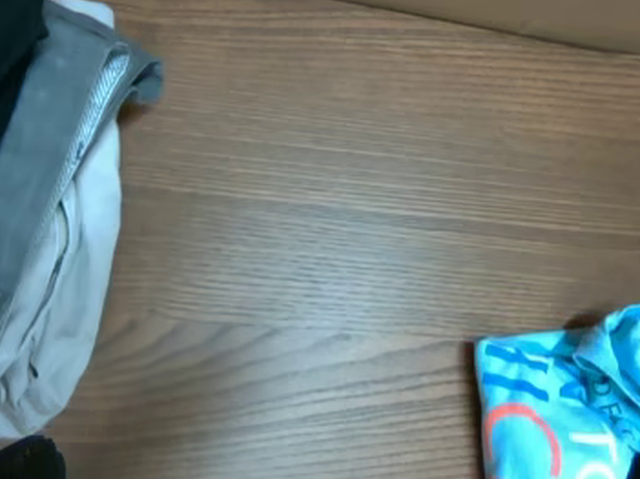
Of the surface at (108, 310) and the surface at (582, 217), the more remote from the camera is the surface at (582, 217).
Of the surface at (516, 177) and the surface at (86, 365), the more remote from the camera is the surface at (516, 177).
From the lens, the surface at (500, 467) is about 15.8 inches away.
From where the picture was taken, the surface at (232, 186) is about 16.9 inches away.
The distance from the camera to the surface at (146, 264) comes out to 16.1 inches.
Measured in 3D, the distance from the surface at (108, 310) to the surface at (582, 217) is 14.7 inches.
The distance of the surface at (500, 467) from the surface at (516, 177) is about 8.8 inches.
